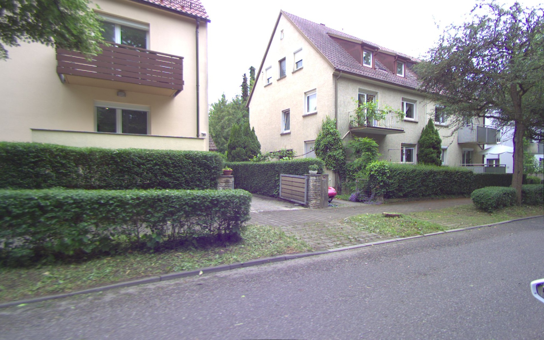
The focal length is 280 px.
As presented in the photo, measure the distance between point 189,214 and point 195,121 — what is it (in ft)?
23.1

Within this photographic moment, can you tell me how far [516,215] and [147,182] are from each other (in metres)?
12.4

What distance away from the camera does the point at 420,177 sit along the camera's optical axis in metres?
14.9

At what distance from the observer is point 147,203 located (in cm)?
435

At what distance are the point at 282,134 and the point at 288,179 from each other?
785cm

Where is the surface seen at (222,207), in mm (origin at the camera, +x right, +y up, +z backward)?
(-952, -625, -5164)

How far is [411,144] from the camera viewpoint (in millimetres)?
19430

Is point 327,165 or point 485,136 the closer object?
point 327,165

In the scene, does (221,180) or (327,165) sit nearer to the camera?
(221,180)

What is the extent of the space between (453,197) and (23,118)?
60.7 ft

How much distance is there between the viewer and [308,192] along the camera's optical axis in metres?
10.6

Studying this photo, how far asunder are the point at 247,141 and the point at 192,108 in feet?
23.4

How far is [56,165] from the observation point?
6.45 meters

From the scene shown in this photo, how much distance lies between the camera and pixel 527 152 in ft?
99.3

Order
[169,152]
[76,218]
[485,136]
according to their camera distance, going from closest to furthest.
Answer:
1. [76,218]
2. [169,152]
3. [485,136]

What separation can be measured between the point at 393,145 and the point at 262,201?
11016mm

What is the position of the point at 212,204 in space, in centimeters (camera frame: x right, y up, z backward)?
(-108, -55, -493)

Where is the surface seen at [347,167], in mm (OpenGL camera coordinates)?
(4004, 228, -15150)

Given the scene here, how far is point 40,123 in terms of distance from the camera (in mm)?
8595

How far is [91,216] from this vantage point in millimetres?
4045

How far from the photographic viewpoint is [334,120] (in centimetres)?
1519

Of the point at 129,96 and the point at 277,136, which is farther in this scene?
the point at 277,136

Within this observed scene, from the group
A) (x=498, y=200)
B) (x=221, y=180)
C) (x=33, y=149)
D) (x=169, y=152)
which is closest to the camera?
(x=33, y=149)
